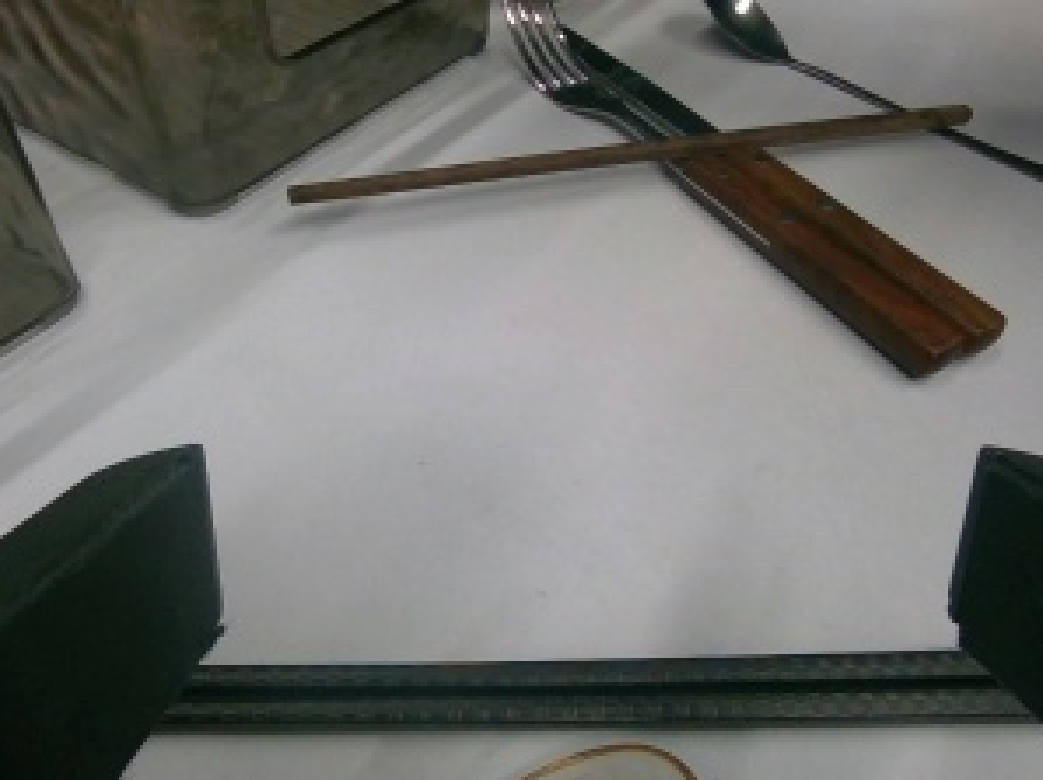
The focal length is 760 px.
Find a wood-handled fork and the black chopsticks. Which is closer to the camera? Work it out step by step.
Wood-handled fork: at (750, 166), depth ≈ 23.9 cm
Black chopsticks: at (596, 690), depth ≈ 13.5 cm
Depths: 13.5 < 23.9
Closer: black chopsticks
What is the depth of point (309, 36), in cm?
21.2
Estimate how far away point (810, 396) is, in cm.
18.9
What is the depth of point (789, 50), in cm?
32.1
